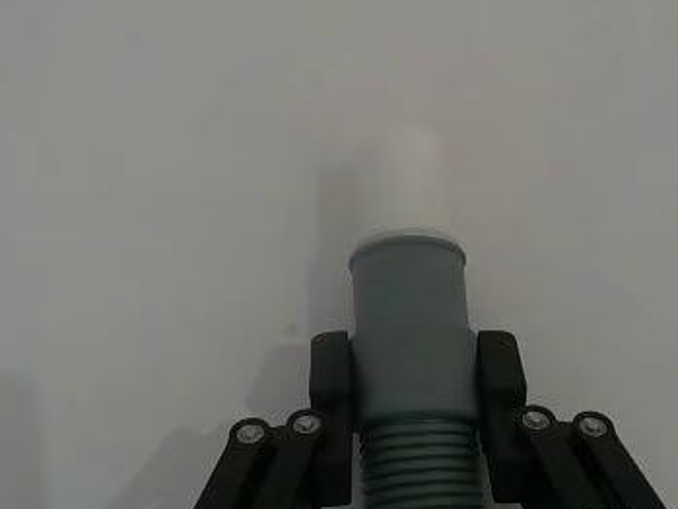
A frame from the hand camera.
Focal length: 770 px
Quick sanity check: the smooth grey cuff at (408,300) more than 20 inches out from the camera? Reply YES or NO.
NO
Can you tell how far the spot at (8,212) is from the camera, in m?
0.210
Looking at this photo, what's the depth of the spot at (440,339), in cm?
15.5
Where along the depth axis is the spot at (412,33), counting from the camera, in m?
0.221
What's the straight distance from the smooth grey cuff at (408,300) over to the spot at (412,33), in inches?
3.8
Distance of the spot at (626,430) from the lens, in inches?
6.3
